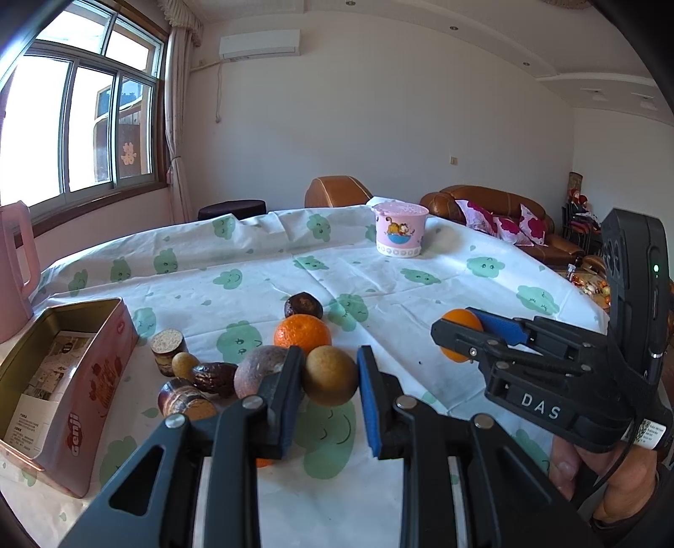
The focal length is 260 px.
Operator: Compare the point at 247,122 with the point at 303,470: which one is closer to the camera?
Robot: The point at 303,470
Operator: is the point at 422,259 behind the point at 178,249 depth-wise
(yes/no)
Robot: Yes
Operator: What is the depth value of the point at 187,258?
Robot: 38.2 centimeters
